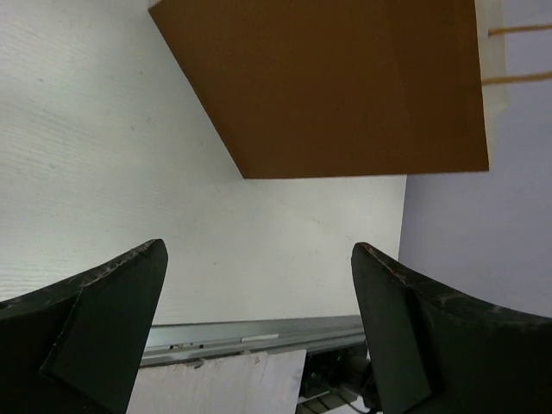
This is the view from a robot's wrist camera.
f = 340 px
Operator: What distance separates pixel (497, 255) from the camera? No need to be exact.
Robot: about 71 centimeters
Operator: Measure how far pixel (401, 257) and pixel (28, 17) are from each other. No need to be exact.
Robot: about 82 centimeters
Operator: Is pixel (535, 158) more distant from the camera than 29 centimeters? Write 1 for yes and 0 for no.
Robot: 1
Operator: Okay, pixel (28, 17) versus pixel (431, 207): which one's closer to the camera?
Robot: pixel (28, 17)
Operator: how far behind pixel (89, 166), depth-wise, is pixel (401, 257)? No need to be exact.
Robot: about 54 centimeters
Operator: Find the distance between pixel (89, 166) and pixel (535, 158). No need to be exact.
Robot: about 82 centimeters
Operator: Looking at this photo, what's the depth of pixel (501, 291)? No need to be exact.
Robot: about 69 centimeters
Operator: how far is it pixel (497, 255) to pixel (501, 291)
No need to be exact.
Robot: about 7 centimeters
